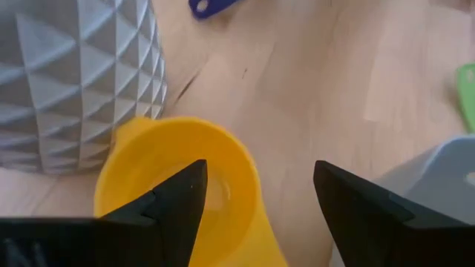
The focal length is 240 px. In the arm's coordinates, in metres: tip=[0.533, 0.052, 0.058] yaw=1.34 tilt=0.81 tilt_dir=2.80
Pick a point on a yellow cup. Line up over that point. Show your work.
Yellow cup: at (160, 144)
Spot straight below the gripper: (255, 180)
Offset right in the image ≈ -0.052 m
Offset up in the image ≈ 0.023 m
Image right, in the arm's axes = (cos(yaw), sin(yaw)) = (cos(1.34), sin(1.34)) = (0.229, 0.973)
Image up, in the arm's axes = (-sin(yaw), cos(yaw)) = (-0.973, 0.229)
Move = offset right × image right + offset up × image up = -0.052 × (0.229, 0.973) + 0.023 × (-0.973, 0.229) = (-0.034, -0.045) m
New position = tip + move = (0.533, 0.052) + (-0.034, -0.045) = (0.499, 0.007) m
Length of the move = √((-0.034)² + (-0.045)²) = 0.056 m
Lined up before the move (within 0.02 m)? 0.056 ≥ 0.02, so no
